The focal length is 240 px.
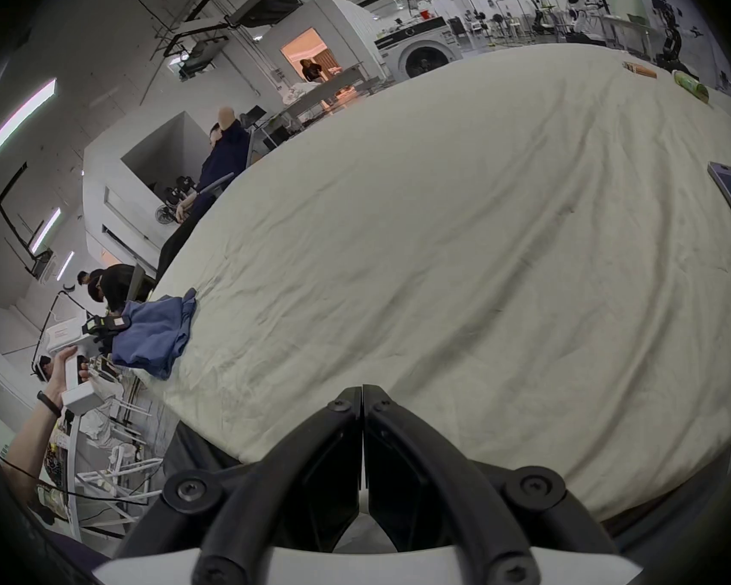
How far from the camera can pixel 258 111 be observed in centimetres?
465.3

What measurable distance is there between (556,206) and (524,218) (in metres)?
0.03

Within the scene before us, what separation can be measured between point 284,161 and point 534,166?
74.1 cm

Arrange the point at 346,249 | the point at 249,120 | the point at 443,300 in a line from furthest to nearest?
the point at 249,120
the point at 346,249
the point at 443,300

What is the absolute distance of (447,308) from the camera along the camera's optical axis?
15.7 cm

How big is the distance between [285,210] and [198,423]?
366mm

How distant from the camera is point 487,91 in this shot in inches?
12.34

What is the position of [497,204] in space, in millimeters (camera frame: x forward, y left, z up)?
(177, -112, 73)

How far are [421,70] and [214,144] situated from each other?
1710 millimetres

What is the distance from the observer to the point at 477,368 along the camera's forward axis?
12.8 centimetres

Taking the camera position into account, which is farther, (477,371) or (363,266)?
(363,266)

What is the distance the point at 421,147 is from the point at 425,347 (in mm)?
276

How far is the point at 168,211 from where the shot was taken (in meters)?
3.21

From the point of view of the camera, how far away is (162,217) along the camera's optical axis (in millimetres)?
3225

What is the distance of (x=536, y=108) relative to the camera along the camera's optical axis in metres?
0.22

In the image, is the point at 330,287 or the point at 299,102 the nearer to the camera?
the point at 330,287

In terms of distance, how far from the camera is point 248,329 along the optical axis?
10.45 inches

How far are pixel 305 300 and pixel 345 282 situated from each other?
0.05m

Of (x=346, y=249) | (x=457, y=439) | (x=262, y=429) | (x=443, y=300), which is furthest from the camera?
(x=346, y=249)

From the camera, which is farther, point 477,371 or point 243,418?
point 243,418

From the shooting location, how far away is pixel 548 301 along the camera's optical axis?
12.1cm

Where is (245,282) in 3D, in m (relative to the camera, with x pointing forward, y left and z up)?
(0.334, 0.178, 0.013)

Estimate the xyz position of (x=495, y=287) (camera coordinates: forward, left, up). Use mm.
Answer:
(145, -85, 3)
